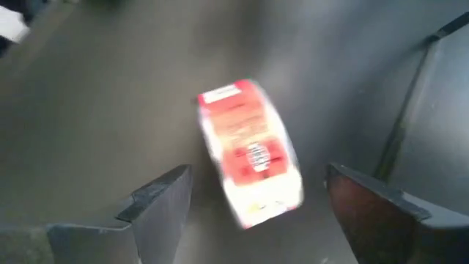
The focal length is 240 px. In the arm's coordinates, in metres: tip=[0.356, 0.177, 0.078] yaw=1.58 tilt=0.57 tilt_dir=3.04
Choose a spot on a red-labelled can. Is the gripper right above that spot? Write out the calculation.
Red-labelled can: pixel (249, 161)
Spot straight below the gripper: (261, 172)
Error right in the picture ≈ -0.007 m
Error up in the picture ≈ 0.004 m
Picture right, in the arm's axes = (cos(yaw), sin(yaw)) = (cos(1.58), sin(1.58)) = (-0.009, 1.000)
Picture up, in the arm's axes = (-sin(yaw), cos(yaw)) = (-1.000, -0.009)
Move = error right × picture right + error up × picture up = -0.007 × (-0.009, 1.000) + 0.004 × (-1.000, -0.009) = (-0.004, -0.007) m
New position = tip + move = (0.356, 0.177) + (-0.004, -0.007) = (0.352, 0.170) m
Distance to move = √((-0.004)² + (-0.007)²) = 0.008 m
Lined up (within 0.02 m)? 0.008 < 0.02, so yes
